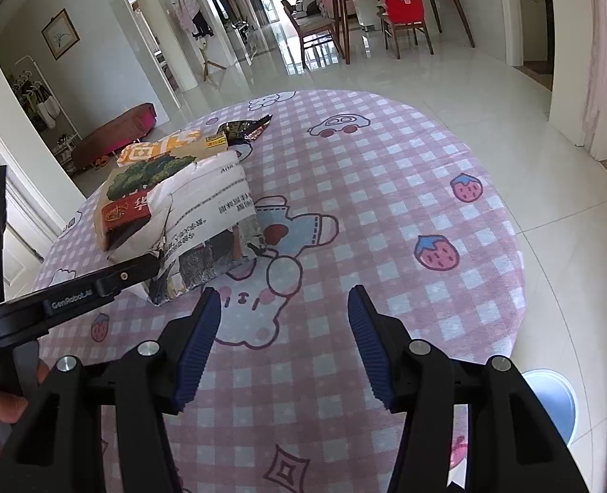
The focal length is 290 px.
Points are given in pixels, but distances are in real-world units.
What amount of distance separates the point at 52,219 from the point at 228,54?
3.541 m

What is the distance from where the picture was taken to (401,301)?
0.151 meters

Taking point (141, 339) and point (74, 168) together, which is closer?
point (141, 339)

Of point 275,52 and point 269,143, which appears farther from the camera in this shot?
point 275,52

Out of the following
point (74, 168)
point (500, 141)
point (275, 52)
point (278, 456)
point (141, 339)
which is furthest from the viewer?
point (275, 52)

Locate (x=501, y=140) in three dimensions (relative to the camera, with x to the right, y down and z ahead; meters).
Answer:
(1.035, -0.513, 1.172)

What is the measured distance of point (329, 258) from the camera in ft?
0.600

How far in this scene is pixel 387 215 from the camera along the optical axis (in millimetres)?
192

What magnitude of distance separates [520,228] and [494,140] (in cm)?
58.8

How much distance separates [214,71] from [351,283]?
15.186 feet

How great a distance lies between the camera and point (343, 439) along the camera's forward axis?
11.3 cm

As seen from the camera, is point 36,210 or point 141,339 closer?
point 141,339

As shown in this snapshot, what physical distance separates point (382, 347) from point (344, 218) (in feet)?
0.424

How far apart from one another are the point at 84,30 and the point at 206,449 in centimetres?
354.5

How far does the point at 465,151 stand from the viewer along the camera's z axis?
209 mm

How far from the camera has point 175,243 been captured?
0.200 meters

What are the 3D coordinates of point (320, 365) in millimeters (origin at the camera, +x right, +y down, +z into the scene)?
(9, 61, 141)

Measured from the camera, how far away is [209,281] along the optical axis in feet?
0.644

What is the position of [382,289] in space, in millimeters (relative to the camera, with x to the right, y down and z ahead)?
(44, 24, 159)

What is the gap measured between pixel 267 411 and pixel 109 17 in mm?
3368

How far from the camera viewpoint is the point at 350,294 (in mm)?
118

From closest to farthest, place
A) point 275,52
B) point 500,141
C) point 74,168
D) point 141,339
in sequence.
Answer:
point 141,339, point 500,141, point 74,168, point 275,52

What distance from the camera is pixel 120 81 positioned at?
227.2cm
